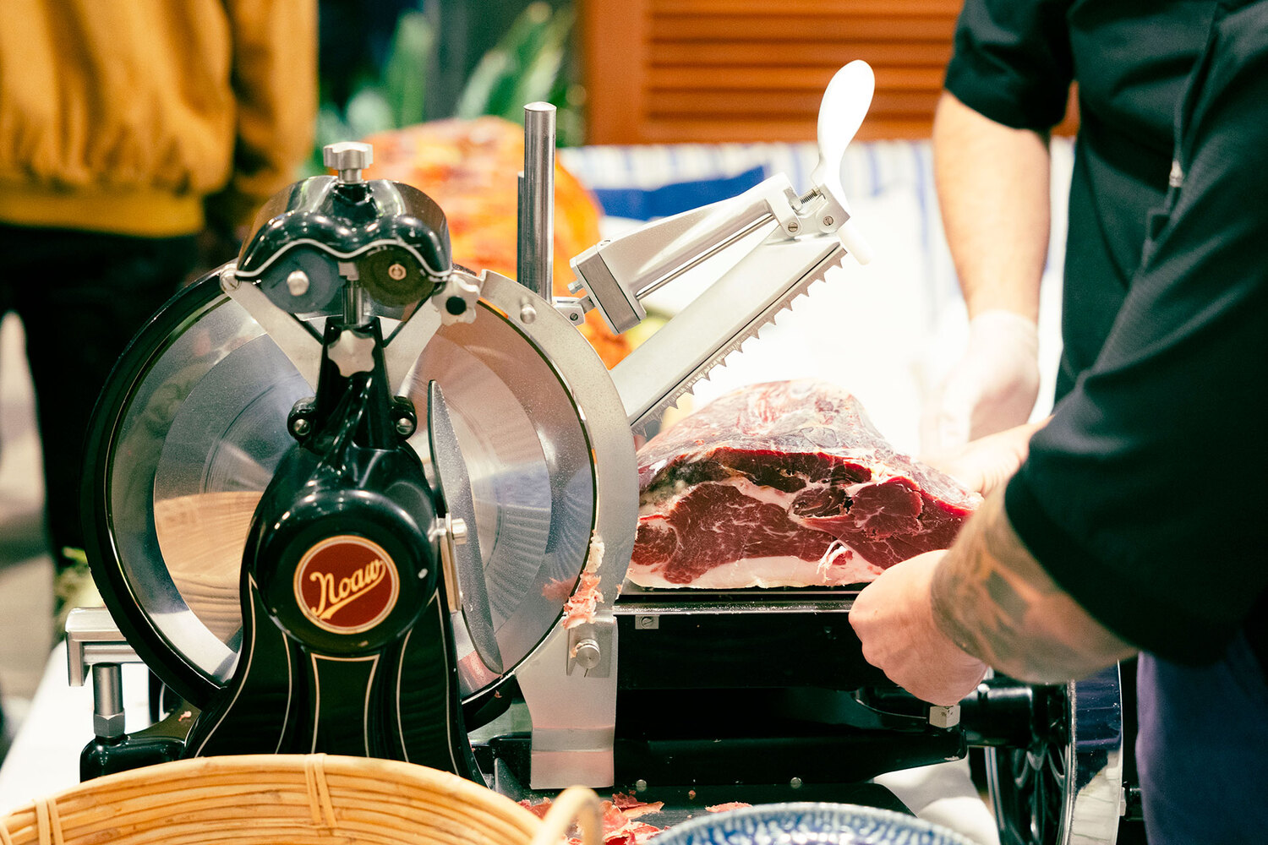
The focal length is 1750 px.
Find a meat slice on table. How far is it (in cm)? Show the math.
Pixel: (784, 494)
Endpoints: (642, 499), (976, 494)
Span in pixels = √((976 − 642)² + (499 − 494)²) = 334 px
Real span ≈ 22.3 cm
Distance from the camera = focal length × real span ÷ span in pixels = 1750 × 22.3 ÷ 334 = 116.8 cm
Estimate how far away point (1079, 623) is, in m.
0.90
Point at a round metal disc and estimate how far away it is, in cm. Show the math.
Pixel: (236, 442)
Endpoints: (88, 484), (631, 469)
Span in pixels = √((631 − 88)² + (484 − 469)²) = 543 px
Real span ≈ 31.9 cm
Distance from the camera = focal length × real span ÷ span in pixels = 1750 × 31.9 ÷ 543 = 102.8 cm
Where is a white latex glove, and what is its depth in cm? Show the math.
Pixel: (984, 384)
Endpoints: (933, 456), (1030, 321)
Span in pixels = √((1030 − 933)² + (456 − 321)²) = 166 px
Real span ≈ 14.0 cm
Distance from the camera = focal length × real span ÷ span in pixels = 1750 × 14.0 ÷ 166 = 147.6 cm
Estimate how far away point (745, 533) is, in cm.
115.6
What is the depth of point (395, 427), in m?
0.98
